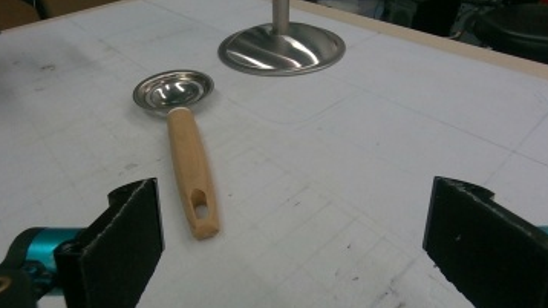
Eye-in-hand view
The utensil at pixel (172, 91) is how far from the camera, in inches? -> It's roughly 12.3 in from the lens.
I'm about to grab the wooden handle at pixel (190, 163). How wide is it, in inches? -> That'd be about 0.8 in.
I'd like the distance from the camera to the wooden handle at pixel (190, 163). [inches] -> About 8.7 in.
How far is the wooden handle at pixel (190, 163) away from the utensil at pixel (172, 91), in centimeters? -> It's about 12.2 cm.
